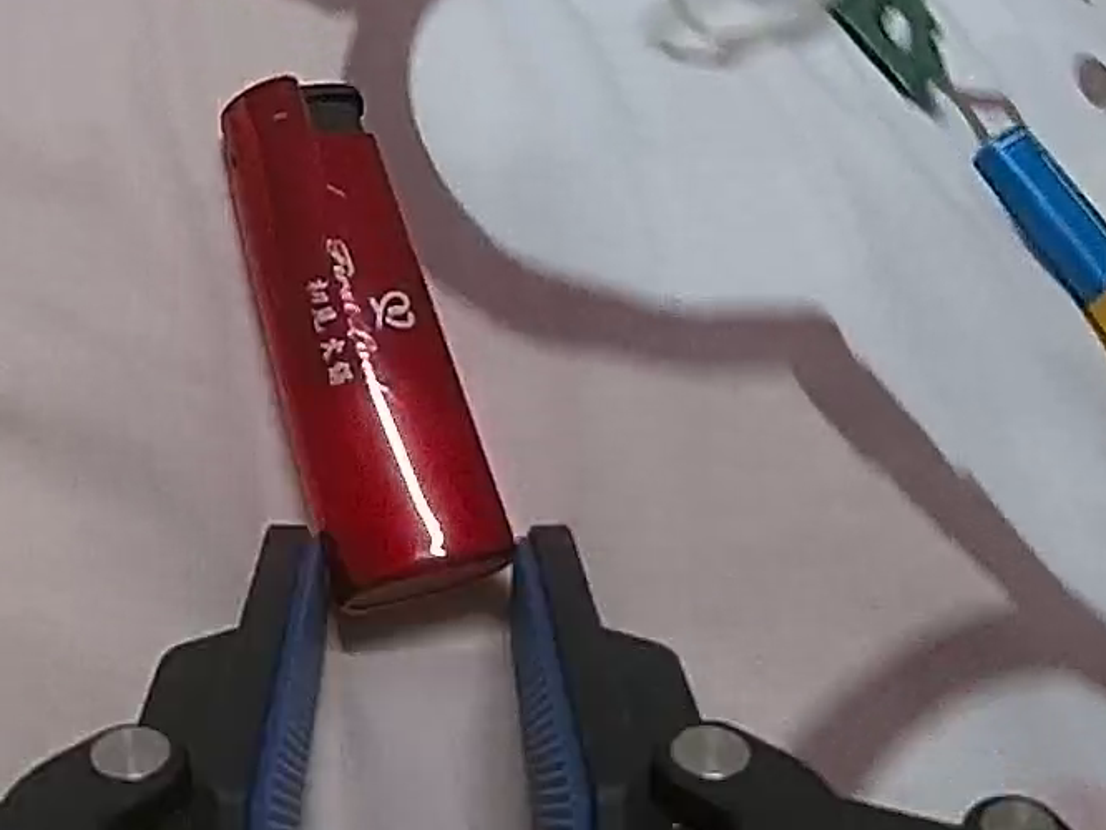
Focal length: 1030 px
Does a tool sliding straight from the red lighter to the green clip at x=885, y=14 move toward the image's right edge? yes
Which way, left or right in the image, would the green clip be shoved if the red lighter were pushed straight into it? right
